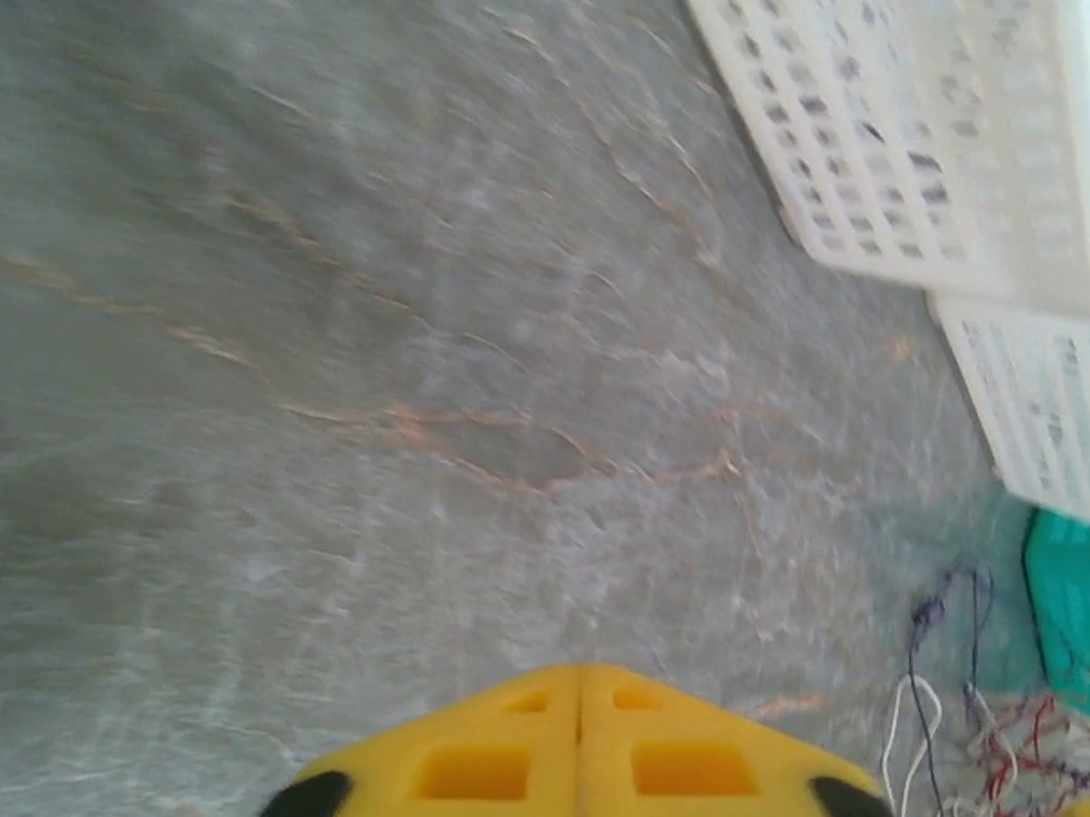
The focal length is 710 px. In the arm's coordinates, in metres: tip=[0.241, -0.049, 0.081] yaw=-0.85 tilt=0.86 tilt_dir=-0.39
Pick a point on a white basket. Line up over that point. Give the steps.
White basket: pixel (953, 145)
Where the gripper would land: (320, 583)
Gap right in the image ≈ 0.137 m
Gap up in the image ≈ 0.097 m
Image right, in the arm's axes = (cos(yaw), sin(yaw)) = (cos(-0.85), sin(-0.85)) = (0.660, -0.751)
Image up, in the arm's axes = (-sin(yaw), cos(yaw)) = (0.751, 0.660)
Move = gap right × image right + gap up × image up = 0.137 × (0.660, -0.751) + 0.097 × (0.751, 0.660) = (0.163, -0.039) m
New position = tip + move = (0.241, -0.049) + (0.163, -0.039) = (0.404, -0.088) m
Length of the move = √(0.163² + (-0.039)²) = 0.168 m
Already lined up (within 0.02 m)? 0.168 ≥ 0.02, so no
